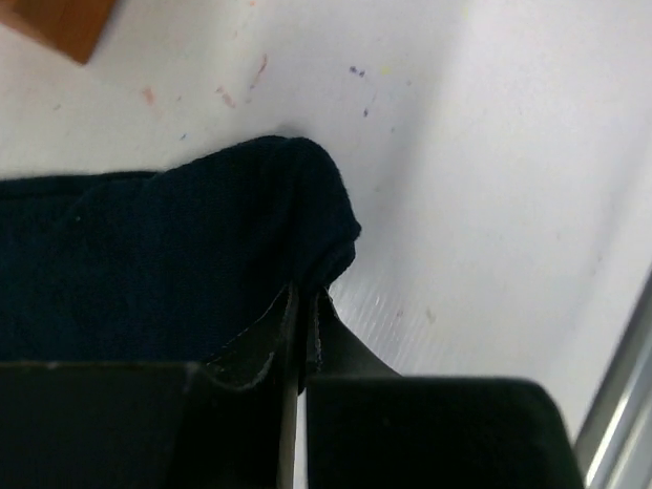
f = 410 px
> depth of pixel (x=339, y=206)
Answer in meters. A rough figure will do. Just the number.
0.15
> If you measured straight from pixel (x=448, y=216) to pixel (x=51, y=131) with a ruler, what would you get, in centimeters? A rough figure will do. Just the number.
16
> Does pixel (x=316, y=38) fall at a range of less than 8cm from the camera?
Nope
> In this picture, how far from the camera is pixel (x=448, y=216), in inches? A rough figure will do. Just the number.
7
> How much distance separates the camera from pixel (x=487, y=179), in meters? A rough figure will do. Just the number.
0.18
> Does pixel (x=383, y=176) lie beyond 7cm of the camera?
Yep
